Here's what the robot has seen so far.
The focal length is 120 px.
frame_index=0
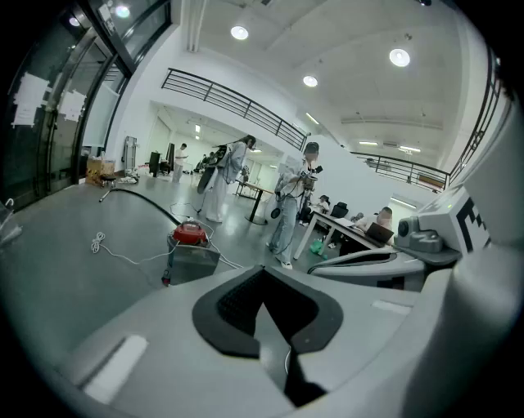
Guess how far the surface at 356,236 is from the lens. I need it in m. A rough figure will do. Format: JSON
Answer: {"estimate_m": 1.1}
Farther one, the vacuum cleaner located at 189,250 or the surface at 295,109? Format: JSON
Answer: {"estimate": "surface at 295,109"}
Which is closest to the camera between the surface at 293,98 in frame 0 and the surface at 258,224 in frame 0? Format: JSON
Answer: {"estimate": "surface at 258,224 in frame 0"}
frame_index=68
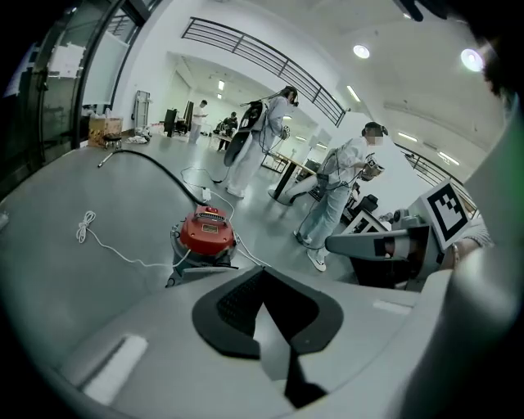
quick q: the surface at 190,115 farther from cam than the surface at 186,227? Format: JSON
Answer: {"estimate": true}
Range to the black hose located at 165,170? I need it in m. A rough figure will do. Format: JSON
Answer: {"estimate_m": 1.4}
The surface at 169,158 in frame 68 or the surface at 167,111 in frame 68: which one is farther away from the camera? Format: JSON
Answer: {"estimate": "surface at 167,111 in frame 68"}
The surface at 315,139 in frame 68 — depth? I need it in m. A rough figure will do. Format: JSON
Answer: {"estimate_m": 3.8}
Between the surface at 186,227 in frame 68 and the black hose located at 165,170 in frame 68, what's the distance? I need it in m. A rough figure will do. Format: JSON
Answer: {"estimate_m": 1.5}
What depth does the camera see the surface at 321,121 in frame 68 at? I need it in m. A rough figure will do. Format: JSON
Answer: {"estimate_m": 3.8}
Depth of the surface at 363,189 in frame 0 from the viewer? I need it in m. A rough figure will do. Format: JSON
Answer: {"estimate_m": 3.2}
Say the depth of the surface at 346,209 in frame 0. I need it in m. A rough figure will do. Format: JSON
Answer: {"estimate_m": 3.4}
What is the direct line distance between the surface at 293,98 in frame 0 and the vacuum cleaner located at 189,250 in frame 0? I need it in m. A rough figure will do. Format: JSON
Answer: {"estimate_m": 6.5}
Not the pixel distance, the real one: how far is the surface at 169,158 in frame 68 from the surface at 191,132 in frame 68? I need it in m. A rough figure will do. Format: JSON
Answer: {"estimate_m": 2.3}
